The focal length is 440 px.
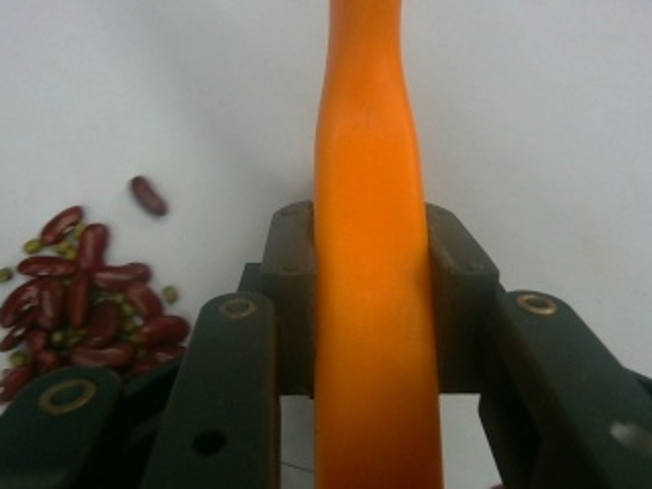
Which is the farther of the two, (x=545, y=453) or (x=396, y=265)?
(x=396, y=265)

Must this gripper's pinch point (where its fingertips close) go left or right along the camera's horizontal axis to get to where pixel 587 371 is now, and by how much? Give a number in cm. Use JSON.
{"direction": "right", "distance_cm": 2.5}

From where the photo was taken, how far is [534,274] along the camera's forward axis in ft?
0.549

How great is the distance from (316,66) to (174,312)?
0.340 feet

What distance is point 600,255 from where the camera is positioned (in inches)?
6.91

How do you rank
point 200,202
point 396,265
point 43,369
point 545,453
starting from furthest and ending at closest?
point 200,202 > point 43,369 > point 396,265 > point 545,453

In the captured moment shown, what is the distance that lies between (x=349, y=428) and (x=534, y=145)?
0.506 ft

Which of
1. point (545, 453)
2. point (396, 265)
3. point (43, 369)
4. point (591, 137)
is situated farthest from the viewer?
point (591, 137)

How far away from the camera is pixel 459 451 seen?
0.146 meters

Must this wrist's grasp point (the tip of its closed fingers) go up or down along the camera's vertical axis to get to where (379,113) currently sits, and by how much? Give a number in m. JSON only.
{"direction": "up", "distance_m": 0.030}

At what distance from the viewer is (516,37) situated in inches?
7.57

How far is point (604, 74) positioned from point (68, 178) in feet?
0.731

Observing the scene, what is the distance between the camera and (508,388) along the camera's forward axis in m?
0.067

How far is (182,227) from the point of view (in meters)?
0.144

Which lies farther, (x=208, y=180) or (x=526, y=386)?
(x=208, y=180)

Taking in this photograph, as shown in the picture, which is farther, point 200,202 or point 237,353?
point 200,202

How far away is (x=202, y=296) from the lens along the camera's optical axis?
140 mm

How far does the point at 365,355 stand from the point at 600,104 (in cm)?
18.5

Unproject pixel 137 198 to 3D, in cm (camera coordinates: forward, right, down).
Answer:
(14.2, -6.1, -1.5)

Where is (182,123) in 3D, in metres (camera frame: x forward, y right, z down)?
(0.152, -0.049, -0.042)

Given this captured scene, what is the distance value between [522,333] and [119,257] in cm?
11.9

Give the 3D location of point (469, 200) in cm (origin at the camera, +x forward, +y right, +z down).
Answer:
(16.8, 5.5, -1.7)

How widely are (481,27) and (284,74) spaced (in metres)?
0.091

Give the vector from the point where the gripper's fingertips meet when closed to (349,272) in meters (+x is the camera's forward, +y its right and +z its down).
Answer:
(-0.038, -0.005, -0.002)

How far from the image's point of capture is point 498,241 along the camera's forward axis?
6.58 inches

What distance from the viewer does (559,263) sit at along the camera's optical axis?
6.72 inches

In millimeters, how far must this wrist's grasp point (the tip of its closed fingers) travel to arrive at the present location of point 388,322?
39
